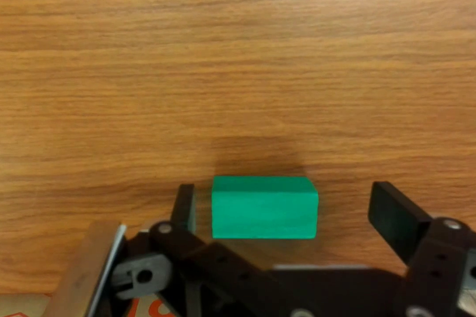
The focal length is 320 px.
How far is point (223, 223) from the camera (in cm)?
18.8
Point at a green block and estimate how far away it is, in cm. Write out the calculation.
Location: (263, 205)
Edge pixels: (212, 207), (317, 207)
Apparent size = 317 − 212 = 105 px
True size ≈ 6.0 cm
Distance from the camera = focal length × true size ÷ apparent size = 320 × 6.0 ÷ 105 = 18.3 cm
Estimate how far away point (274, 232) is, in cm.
18.8
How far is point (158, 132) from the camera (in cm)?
20.6
